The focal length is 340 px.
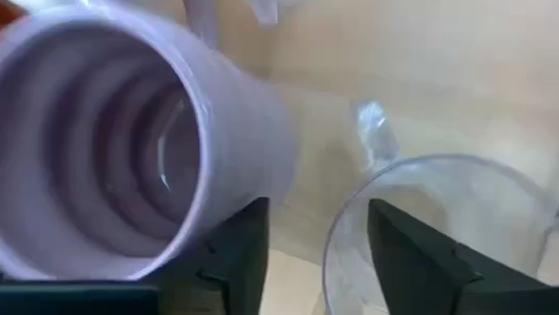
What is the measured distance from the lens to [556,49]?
0.163 metres

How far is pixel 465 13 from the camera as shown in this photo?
0.170 m

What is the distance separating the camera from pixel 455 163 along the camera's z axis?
0.174 meters

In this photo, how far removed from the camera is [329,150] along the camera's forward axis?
0.186 metres

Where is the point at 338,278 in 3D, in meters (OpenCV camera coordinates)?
(0.033, 0.068, 0.189)

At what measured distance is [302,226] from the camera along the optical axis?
18.8 cm

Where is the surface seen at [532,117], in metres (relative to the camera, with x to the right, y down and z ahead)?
(0.129, -0.021, 0.166)

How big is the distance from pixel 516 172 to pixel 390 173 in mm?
63

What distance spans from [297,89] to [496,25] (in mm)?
108

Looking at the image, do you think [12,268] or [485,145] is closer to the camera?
[12,268]

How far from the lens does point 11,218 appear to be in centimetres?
10.0

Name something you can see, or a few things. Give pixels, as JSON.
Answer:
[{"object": "lavender mug", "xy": [113, 153]}, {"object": "glass", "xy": [449, 206]}]

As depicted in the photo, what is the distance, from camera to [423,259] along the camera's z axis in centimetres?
6.8

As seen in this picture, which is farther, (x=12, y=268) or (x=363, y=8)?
(x=363, y=8)

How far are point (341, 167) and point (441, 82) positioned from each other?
6.9 cm

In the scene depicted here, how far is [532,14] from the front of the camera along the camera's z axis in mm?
164

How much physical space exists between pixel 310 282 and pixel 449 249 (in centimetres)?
13.5

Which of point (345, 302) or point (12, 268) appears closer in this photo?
point (12, 268)
